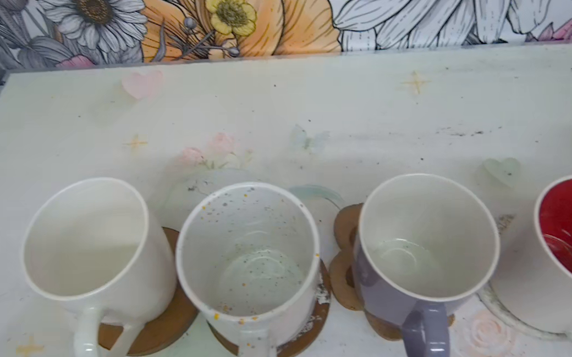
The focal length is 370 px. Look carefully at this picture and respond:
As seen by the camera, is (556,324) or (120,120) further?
(120,120)

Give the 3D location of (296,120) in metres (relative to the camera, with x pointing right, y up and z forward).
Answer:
(0.010, 0.060, 0.427)

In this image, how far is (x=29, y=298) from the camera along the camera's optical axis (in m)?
0.325

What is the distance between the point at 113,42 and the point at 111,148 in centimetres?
16.6

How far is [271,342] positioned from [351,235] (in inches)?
5.80

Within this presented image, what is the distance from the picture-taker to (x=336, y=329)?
0.296m

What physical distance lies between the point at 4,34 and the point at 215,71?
288mm

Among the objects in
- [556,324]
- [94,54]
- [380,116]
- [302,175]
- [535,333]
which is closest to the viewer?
[556,324]

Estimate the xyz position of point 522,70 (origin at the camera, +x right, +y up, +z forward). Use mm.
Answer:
(271, 114, 448)

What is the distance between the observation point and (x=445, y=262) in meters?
0.295

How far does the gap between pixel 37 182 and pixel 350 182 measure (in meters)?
0.337

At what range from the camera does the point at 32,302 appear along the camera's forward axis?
0.322 meters

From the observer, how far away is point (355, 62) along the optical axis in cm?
47.3

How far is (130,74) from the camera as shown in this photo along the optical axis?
0.487 metres

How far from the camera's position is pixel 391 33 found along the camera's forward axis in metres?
0.494

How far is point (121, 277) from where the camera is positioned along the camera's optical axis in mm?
210

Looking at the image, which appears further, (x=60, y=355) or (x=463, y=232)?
(x=60, y=355)

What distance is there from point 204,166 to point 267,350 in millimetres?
235

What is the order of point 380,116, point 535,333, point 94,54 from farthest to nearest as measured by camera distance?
point 94,54 → point 380,116 → point 535,333

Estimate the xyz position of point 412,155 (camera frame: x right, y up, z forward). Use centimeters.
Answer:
(12.9, 2.1, 39.1)

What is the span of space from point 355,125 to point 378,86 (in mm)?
63

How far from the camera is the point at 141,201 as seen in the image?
23.8 centimetres
